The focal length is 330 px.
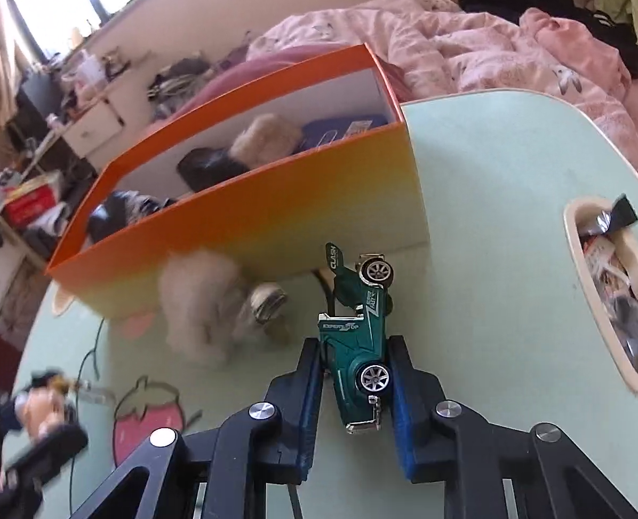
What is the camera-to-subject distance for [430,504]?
0.096m

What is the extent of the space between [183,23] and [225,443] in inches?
62.47

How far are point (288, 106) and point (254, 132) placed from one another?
0.052 metres

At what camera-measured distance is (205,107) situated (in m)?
0.244

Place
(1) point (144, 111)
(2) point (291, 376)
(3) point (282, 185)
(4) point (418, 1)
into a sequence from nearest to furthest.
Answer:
(2) point (291, 376) < (3) point (282, 185) < (4) point (418, 1) < (1) point (144, 111)

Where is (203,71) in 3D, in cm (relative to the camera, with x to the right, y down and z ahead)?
(-53.0, -83.5, 123.6)

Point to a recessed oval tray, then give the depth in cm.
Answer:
(620, 306), 10.7 cm

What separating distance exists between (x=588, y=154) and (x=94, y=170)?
1.810 metres

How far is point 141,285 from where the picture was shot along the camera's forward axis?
0.661 feet

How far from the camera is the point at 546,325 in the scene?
0.120 m

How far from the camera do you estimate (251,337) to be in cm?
16.5

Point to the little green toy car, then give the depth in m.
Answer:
(360,348), 0.105 m

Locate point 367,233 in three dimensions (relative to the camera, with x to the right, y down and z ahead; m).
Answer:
(0.025, -0.013, 0.169)

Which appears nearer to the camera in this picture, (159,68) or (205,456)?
(205,456)

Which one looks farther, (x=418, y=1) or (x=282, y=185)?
(x=418, y=1)

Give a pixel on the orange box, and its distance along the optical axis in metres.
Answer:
(268, 215), 0.159 metres

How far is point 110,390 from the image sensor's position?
0.193 meters

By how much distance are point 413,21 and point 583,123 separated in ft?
1.868

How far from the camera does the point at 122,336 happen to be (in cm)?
22.4

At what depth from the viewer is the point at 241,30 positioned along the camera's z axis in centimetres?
112.6
